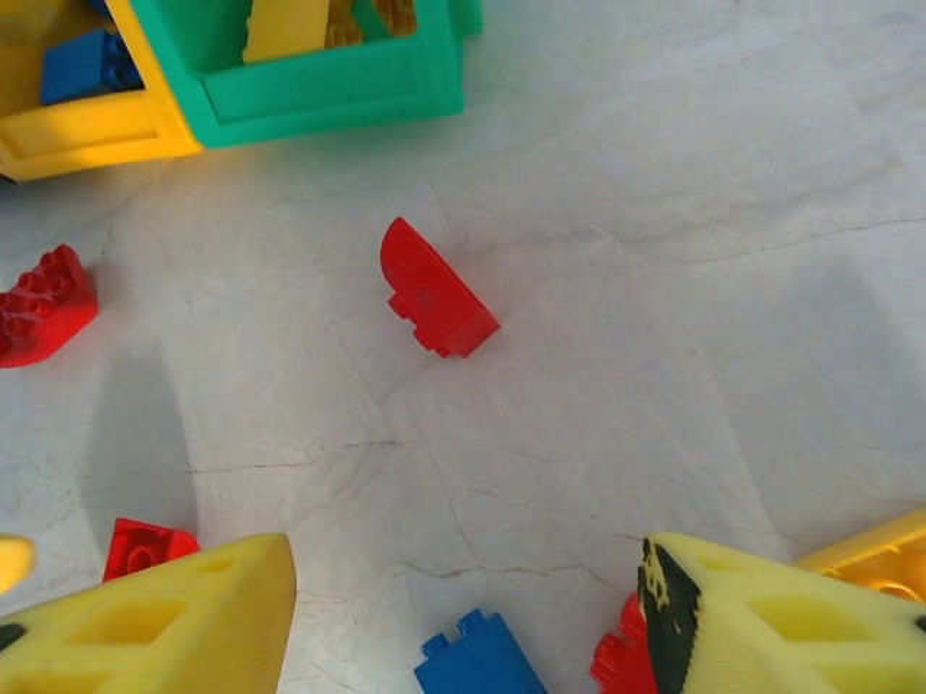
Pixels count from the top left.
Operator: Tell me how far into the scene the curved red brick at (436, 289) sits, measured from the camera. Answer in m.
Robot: The distance between the lens and the curved red brick at (436, 289) is 0.197 metres.
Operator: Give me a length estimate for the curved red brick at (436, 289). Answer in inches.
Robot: The length of the curved red brick at (436, 289) is about 2.1 inches.
